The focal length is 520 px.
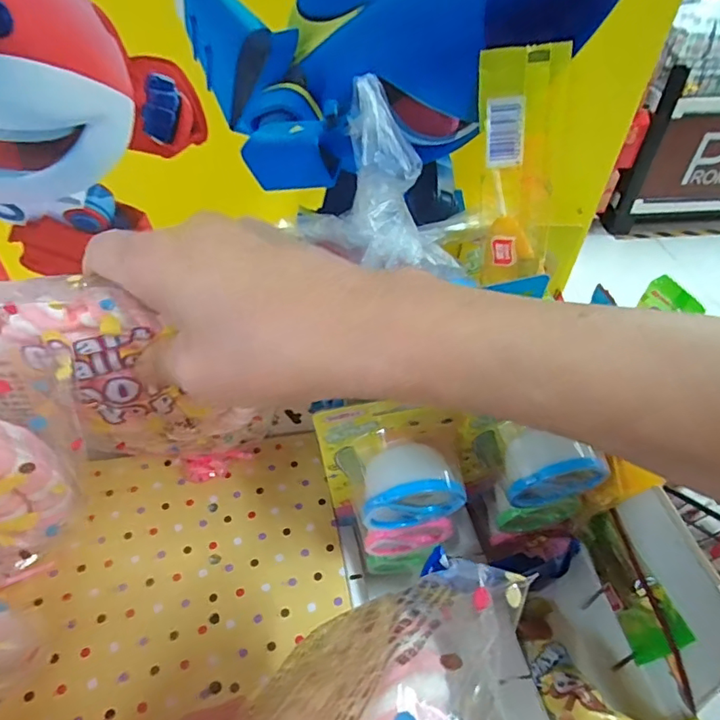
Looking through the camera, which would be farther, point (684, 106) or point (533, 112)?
point (684, 106)

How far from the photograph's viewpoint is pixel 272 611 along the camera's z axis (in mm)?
300

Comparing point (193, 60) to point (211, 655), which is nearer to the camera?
point (193, 60)

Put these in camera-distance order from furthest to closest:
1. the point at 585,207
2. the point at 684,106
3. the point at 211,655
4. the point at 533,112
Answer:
the point at 684,106, the point at 585,207, the point at 211,655, the point at 533,112

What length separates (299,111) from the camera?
0.250 meters

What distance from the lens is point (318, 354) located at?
17.1 cm

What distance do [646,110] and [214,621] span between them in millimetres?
2718

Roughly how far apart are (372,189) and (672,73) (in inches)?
102.08

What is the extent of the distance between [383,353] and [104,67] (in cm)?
17.6

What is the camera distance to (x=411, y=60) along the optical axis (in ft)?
0.803

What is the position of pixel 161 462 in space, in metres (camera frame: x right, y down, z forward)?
(-0.137, 0.070, 0.362)

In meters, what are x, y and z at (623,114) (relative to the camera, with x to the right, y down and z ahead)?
(0.141, -0.131, 0.281)

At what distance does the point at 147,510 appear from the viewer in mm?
341

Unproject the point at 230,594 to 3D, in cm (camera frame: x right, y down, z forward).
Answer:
(-7.6, 13.7, 30.7)

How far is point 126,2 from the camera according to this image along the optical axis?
207mm

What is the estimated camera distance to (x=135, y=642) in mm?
289

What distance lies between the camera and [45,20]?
207 millimetres

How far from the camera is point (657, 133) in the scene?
2277 millimetres

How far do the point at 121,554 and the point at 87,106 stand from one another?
250mm

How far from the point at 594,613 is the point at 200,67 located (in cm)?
38.9

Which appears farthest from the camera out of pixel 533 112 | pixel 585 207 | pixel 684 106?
pixel 684 106

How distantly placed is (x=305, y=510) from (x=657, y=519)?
0.690 ft
